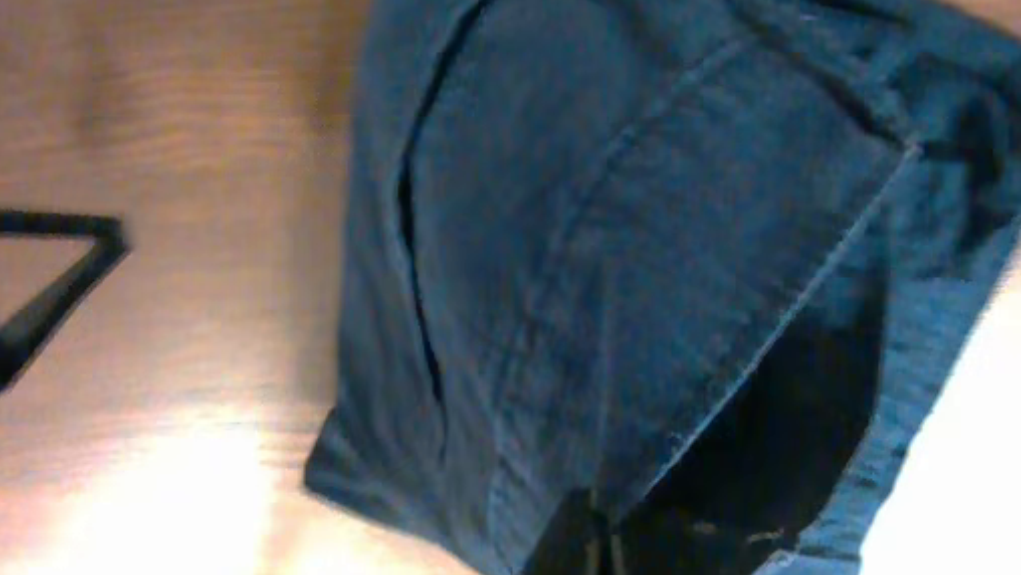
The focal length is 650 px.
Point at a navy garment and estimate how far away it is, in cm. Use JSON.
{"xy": [684, 153], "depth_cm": 26.0}
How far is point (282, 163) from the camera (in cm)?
31.2
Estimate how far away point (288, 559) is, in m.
0.369
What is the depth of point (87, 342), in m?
0.349
